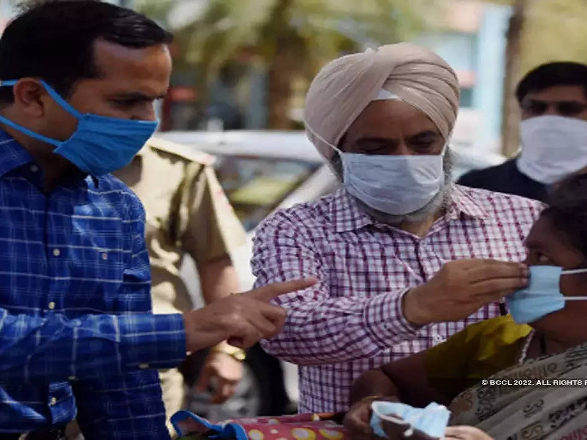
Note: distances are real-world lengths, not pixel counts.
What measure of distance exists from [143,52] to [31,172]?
330mm

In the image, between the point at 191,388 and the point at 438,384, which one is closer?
the point at 438,384

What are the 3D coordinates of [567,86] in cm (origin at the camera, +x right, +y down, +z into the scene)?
(110, -54, 467)

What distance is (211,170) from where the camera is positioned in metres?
4.11

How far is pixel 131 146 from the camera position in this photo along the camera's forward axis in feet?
8.16

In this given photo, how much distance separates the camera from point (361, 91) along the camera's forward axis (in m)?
2.67

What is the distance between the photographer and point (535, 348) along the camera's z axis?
8.03 ft

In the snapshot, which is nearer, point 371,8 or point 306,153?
point 306,153

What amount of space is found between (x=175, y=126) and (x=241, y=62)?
740 cm

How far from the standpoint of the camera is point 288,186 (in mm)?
6448

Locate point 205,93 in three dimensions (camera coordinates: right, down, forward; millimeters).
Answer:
(-1583, -2274, 21020)

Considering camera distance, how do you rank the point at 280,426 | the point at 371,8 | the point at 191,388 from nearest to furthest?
the point at 280,426 → the point at 191,388 → the point at 371,8

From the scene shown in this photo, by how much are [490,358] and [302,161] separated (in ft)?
13.5

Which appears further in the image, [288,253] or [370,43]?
[370,43]

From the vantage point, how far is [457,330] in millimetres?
2618

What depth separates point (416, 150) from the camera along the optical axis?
2.73 m

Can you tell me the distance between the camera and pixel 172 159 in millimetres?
4021

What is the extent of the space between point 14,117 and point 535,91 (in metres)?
2.83

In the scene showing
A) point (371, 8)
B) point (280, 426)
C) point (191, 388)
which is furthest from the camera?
point (371, 8)

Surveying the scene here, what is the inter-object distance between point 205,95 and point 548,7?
20.9 feet

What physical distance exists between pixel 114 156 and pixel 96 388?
0.49 metres

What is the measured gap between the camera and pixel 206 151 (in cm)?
673

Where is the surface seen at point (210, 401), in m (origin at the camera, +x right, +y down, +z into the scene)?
(-0.28, 0.61, 3.92)
